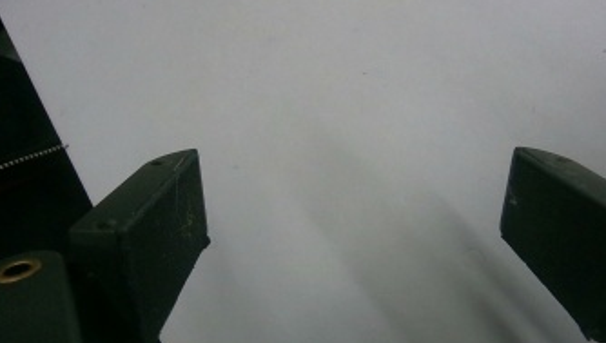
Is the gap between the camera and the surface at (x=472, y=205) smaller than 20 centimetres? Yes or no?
yes
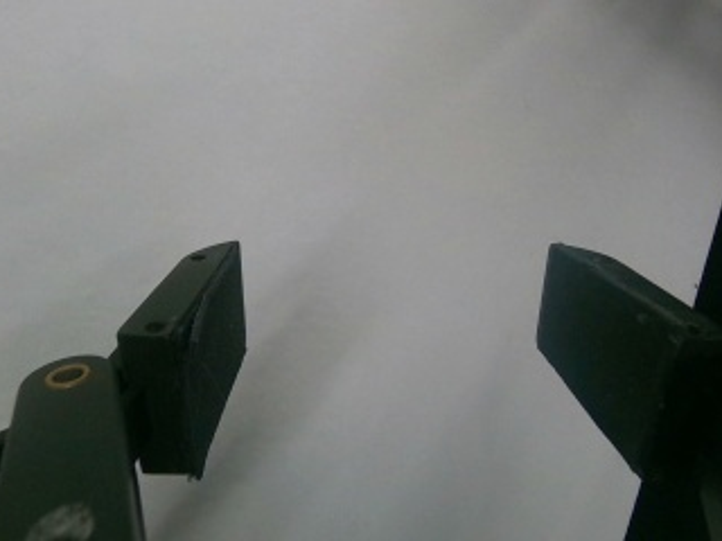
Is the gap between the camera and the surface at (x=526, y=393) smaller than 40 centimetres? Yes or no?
yes
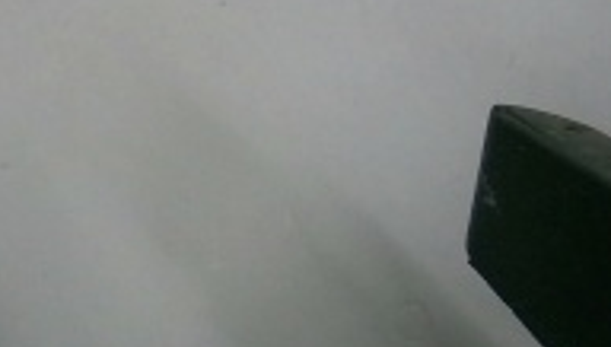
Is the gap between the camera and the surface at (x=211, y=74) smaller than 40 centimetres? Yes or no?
yes
